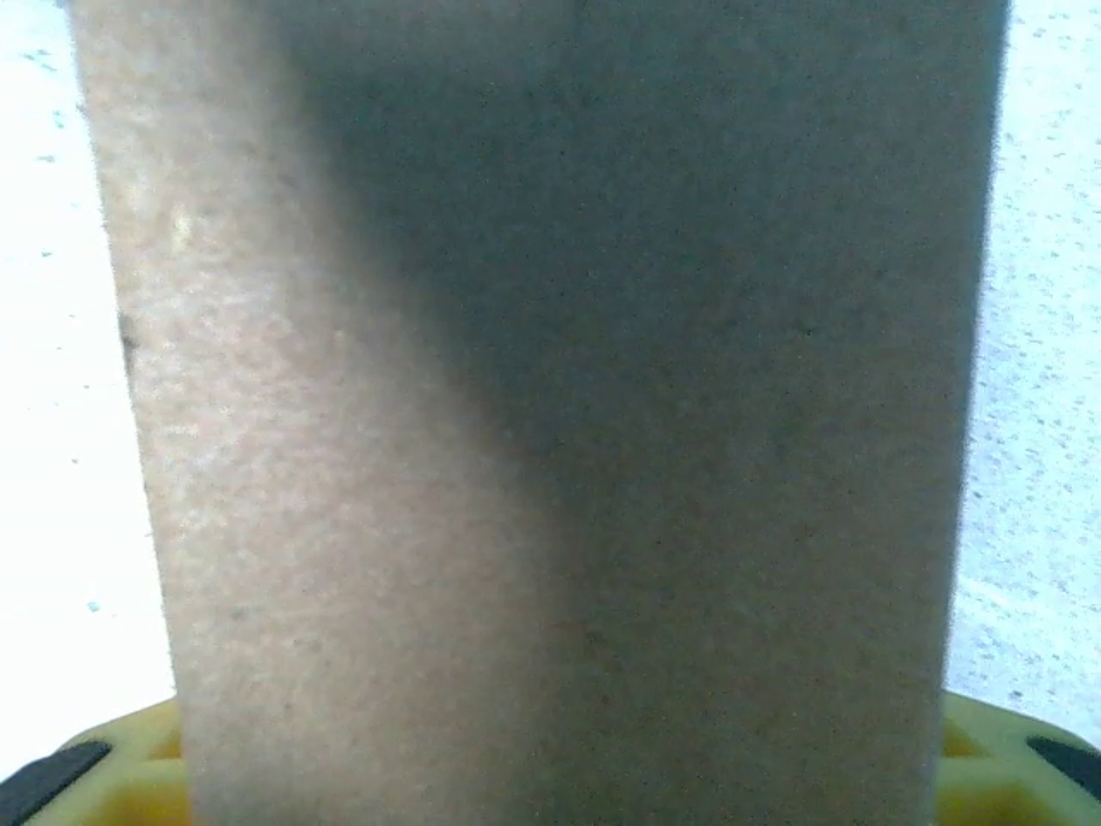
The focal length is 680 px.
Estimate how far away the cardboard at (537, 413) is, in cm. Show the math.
Actual size ≈ 5.4 cm
Edge pixels: (138, 413), (964, 413)
Apparent size = 964 − 138 = 826 px
Distance = focal length × actual size / apparent size = 680 × 5.4 / 826 = 4.4 cm
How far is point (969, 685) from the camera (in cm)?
34.4
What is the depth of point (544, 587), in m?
0.046
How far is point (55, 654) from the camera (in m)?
0.166
